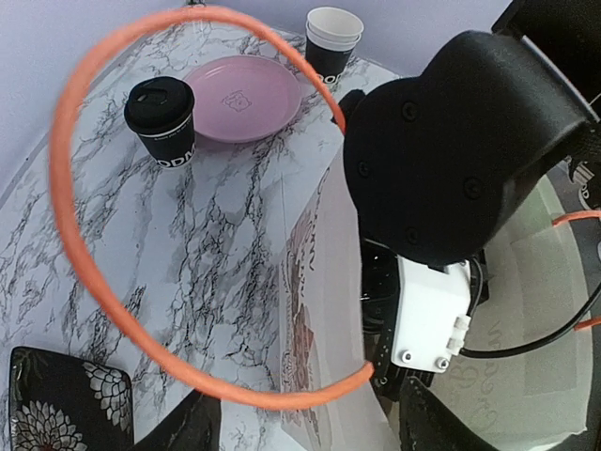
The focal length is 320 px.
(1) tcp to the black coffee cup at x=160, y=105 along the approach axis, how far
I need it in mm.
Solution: Close to 286 mm.
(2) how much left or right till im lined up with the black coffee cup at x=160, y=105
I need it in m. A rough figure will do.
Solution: 0.17 m left.
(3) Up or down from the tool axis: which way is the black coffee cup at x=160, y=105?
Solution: The gripper should go up.
